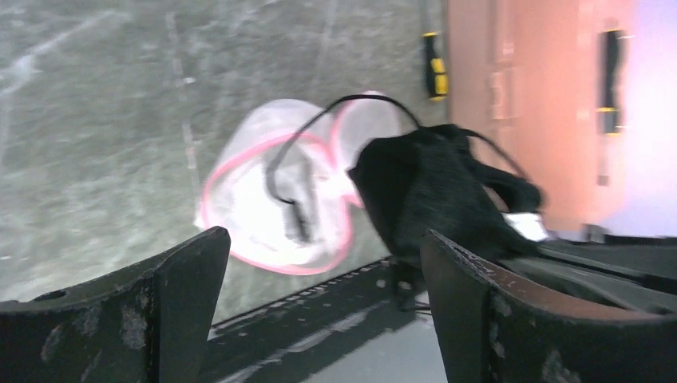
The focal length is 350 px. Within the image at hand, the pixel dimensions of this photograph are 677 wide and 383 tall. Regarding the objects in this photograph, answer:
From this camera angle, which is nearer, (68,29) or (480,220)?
(480,220)

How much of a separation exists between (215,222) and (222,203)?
0.023 metres

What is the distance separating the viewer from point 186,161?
0.341 m

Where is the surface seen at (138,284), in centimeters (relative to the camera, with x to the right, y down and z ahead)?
(-4.9, 2.2, 8.5)

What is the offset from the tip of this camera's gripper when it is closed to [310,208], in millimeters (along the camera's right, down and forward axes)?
(-25, -1, 241)

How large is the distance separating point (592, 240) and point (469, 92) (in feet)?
1.180

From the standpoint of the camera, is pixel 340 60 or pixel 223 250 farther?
pixel 340 60

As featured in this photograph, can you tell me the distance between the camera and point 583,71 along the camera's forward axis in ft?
1.415

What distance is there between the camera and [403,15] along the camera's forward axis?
514mm

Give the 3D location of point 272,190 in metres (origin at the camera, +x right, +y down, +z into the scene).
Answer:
(-0.067, -0.004, 0.358)

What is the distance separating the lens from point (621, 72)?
44.9 centimetres

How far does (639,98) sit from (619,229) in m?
0.226

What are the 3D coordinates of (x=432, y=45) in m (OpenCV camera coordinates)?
(0.148, -0.231, 0.536)

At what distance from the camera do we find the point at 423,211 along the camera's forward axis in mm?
191

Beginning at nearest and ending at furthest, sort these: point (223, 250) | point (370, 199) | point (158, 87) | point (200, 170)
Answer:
1. point (223, 250)
2. point (370, 199)
3. point (158, 87)
4. point (200, 170)

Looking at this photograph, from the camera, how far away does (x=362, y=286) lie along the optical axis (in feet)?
1.633

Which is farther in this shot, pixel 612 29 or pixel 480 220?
pixel 612 29

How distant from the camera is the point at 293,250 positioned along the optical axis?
0.367 meters

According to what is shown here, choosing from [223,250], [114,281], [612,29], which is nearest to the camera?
[114,281]

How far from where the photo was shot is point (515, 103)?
1.612 ft

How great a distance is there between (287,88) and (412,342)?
0.453 meters

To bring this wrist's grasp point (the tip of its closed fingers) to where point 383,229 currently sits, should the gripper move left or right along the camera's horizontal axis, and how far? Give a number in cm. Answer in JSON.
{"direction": "right", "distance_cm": 3.4}

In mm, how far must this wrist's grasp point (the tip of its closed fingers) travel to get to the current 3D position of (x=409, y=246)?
75

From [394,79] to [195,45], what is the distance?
28.5 cm

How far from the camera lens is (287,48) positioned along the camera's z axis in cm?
39.9

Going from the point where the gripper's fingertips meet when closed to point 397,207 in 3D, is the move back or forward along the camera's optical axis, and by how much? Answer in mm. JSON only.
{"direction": "forward", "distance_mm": 51}

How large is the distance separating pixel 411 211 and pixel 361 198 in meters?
0.038
